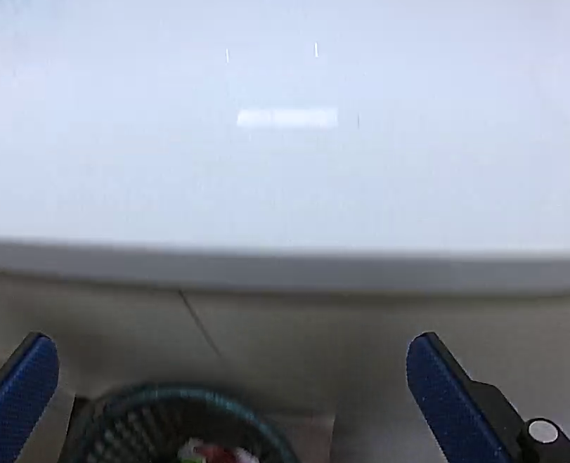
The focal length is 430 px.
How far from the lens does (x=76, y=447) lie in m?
0.41

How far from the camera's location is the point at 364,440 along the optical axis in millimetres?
857

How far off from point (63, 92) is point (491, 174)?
254 mm

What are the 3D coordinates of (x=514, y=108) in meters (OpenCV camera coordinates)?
(0.130, -0.066, 0.211)

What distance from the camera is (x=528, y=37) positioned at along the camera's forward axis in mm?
250

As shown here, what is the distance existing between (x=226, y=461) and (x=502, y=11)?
2.205 feet

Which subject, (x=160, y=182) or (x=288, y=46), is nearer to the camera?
(x=160, y=182)

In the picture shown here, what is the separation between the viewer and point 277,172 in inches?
7.64

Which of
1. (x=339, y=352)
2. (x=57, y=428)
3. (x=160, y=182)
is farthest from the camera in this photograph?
(x=57, y=428)

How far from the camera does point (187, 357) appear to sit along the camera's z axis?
39.2cm

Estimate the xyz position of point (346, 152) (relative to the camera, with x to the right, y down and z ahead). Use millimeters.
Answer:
(29, -36, 198)

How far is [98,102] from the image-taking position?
23.3 centimetres

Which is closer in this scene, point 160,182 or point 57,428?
point 160,182

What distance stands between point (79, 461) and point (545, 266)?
492mm

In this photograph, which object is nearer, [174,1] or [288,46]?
[288,46]

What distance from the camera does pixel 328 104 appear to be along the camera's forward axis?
21.7cm

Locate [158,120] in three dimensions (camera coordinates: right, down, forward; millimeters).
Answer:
(-67, -59, 219)

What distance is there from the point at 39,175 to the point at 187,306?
13.0cm

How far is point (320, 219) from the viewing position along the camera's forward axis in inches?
7.08

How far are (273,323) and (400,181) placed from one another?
0.483 ft

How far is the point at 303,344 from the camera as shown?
32.9 cm

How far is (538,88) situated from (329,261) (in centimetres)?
17.4

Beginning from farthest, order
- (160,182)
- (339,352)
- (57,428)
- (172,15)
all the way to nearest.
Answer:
1. (57,428)
2. (339,352)
3. (172,15)
4. (160,182)
